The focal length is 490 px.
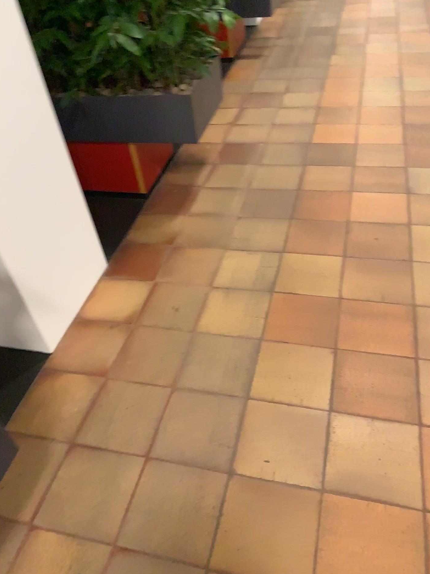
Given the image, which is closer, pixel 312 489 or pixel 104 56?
pixel 312 489

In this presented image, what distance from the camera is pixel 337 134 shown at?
2814mm

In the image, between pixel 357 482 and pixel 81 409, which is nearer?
pixel 357 482

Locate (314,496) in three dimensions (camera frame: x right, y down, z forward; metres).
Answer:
(0.26, 0.55, 1.29)

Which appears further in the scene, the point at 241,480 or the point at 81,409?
the point at 81,409

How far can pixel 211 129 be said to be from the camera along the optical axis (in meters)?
3.03

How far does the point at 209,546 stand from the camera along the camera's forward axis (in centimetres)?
124

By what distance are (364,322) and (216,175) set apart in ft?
4.10

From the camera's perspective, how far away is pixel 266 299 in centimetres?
187

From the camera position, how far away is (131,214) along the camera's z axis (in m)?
2.42

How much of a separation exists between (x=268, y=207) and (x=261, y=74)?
1835mm

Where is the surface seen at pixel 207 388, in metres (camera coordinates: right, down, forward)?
(-0.03, 0.33, 1.60)

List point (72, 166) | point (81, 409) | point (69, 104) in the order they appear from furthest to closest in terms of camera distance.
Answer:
point (72, 166) > point (69, 104) > point (81, 409)

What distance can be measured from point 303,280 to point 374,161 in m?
1.01

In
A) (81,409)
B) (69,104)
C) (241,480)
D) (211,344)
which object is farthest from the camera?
(69,104)

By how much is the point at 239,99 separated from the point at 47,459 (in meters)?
2.71

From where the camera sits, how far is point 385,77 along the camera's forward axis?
11.1ft

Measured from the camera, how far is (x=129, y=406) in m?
1.57

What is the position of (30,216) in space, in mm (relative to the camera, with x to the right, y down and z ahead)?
(-591, -225, 1561)

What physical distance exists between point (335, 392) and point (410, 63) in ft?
9.79

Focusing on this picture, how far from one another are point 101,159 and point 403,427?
6.04 ft

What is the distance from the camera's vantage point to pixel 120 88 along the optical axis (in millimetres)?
2197

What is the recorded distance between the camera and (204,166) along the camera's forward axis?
106 inches
